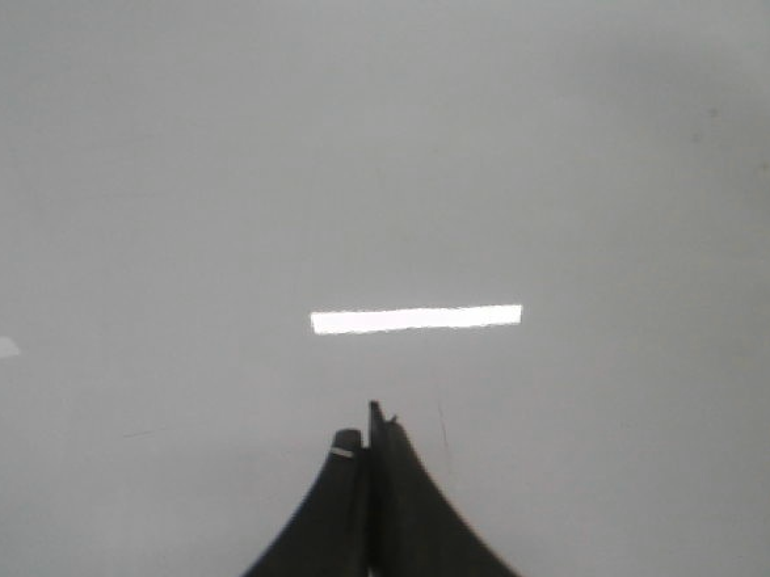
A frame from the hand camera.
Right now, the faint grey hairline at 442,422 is 255 mm from the gripper tips.
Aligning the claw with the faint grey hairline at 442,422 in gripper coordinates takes 42 mm right and 123 mm down.
